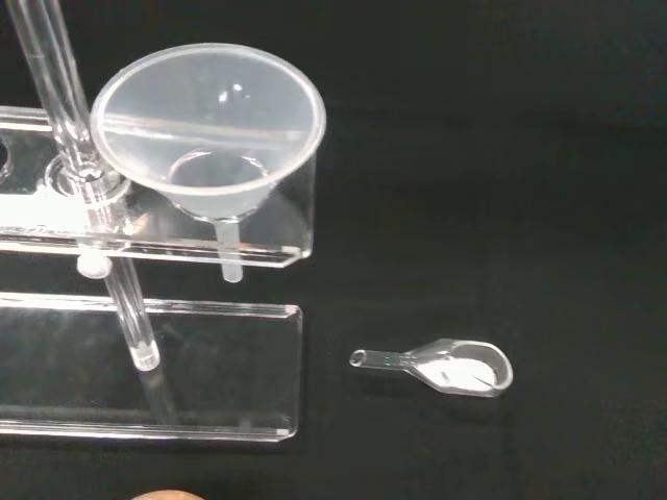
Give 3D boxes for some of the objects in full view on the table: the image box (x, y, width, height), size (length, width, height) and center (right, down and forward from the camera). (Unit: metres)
1. glass weighing scoop: [349, 339, 164, 58]; [0.105, 0.030, 0.022]; [0.065, 0.077, 0.422] m

